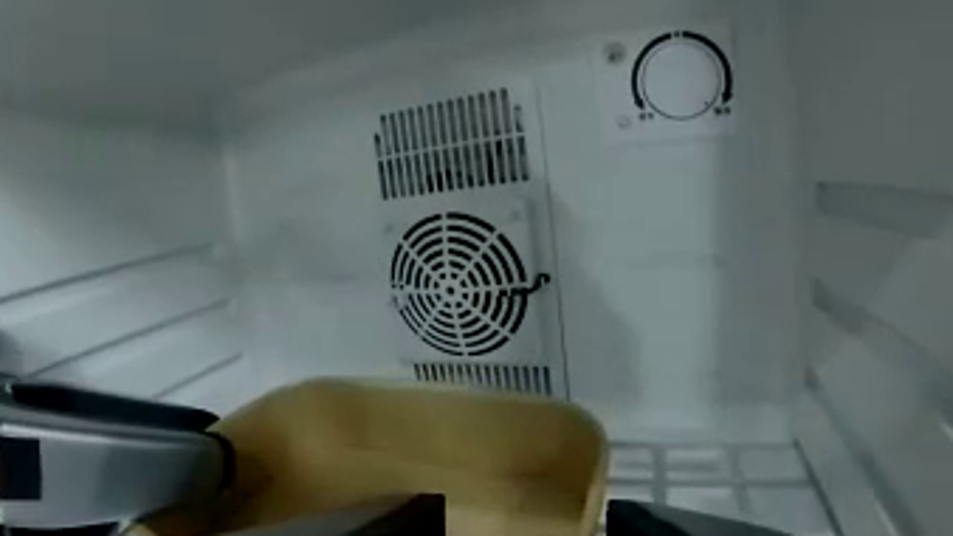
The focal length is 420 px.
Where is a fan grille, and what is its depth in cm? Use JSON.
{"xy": [463, 277], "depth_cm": 22.0}
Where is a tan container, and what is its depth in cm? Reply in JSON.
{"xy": [460, 492], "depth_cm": 14.8}
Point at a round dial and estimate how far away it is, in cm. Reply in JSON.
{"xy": [683, 80], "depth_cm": 17.6}
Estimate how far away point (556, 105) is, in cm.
19.6
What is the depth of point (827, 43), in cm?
11.9
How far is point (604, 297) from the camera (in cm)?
21.5
